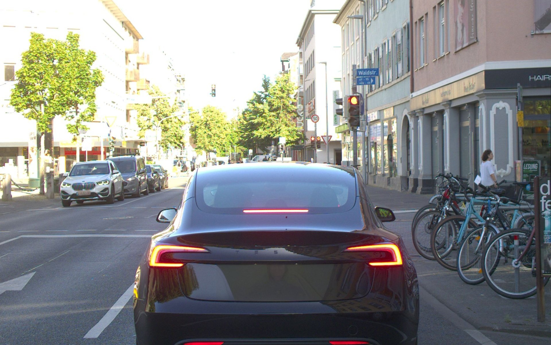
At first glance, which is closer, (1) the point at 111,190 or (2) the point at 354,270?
(2) the point at 354,270

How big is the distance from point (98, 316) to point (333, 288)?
422cm

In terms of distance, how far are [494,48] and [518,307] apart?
18666 mm

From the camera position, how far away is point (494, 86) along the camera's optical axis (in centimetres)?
2717

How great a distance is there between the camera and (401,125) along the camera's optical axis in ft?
150

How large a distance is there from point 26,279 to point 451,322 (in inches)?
225

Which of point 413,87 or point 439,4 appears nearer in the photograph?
point 439,4

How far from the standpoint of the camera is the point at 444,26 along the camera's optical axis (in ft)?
115

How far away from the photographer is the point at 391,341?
569 centimetres

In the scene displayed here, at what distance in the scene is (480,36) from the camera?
94.6ft

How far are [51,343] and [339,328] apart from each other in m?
3.27

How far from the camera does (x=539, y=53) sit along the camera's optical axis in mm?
26862

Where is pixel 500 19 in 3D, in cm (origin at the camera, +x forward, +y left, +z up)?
(2715, -626, 411)

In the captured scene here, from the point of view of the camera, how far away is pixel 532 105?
27.2m

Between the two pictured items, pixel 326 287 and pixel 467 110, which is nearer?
pixel 326 287

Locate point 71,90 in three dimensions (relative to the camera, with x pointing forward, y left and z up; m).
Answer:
(44.06, 9.04, 3.48)

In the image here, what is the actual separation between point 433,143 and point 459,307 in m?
27.9

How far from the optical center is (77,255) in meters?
15.3

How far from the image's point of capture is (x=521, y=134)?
26991 mm

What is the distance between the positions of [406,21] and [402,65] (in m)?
2.20

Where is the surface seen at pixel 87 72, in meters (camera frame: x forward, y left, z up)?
(52.07, 9.85, 5.06)

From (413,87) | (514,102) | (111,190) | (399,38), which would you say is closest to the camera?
(514,102)

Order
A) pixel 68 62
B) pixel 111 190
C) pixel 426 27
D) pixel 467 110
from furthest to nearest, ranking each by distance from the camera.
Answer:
pixel 68 62, pixel 426 27, pixel 111 190, pixel 467 110
